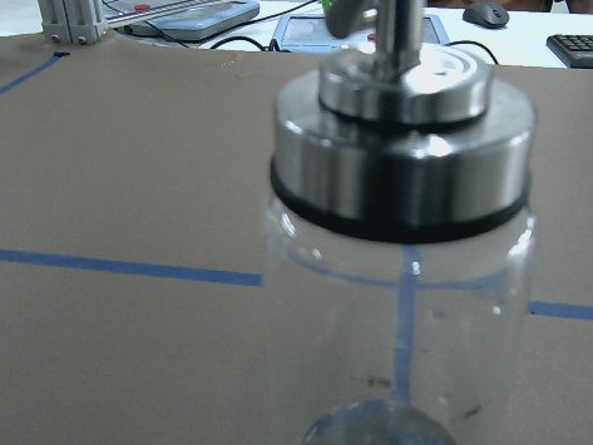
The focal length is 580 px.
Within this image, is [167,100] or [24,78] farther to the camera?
[24,78]

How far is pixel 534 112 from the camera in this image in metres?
0.514

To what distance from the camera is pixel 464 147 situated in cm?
9.4

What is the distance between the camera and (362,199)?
0.321ft

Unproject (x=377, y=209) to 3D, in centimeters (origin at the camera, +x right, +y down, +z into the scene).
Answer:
(1.4, -0.2, 9.8)

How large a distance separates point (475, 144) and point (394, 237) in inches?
0.82

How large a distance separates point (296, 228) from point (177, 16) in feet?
3.403

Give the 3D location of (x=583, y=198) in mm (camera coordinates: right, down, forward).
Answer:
(199, -16, 390)

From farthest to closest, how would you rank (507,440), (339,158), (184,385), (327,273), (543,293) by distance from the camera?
(543,293), (184,385), (507,440), (327,273), (339,158)

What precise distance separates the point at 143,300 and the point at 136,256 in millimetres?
41

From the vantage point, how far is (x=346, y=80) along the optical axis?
0.101 m

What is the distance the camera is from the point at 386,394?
0.147 meters

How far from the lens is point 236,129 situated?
0.492 metres

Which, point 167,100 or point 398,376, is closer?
point 398,376

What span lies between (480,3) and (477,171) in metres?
1.197

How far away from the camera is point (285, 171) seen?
108 mm

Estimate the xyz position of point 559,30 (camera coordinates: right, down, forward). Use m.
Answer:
(0.512, -0.374, 1.084)

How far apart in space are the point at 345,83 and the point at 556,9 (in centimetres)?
166.7

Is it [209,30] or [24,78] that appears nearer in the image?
[24,78]

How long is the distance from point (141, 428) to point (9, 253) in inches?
6.36

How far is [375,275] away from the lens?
0.127 metres

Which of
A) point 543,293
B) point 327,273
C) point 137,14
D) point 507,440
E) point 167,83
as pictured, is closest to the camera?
point 327,273

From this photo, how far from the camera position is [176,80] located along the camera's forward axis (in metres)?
0.592
